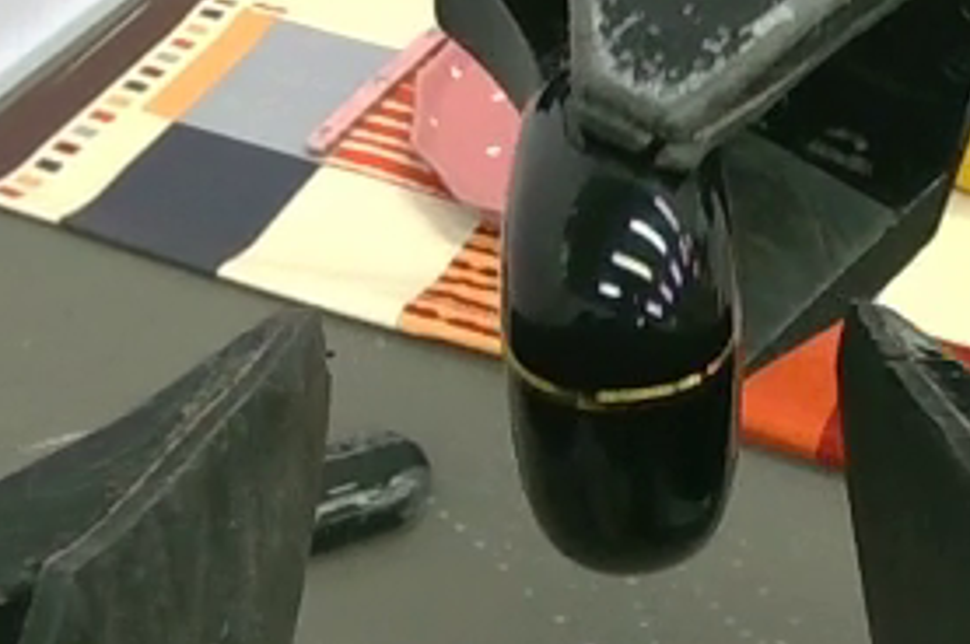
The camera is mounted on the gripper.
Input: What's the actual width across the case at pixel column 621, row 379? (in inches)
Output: 0.8 in
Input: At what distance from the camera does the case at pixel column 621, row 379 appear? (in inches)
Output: 4.9 in
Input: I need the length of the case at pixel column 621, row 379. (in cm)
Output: 4.1 cm
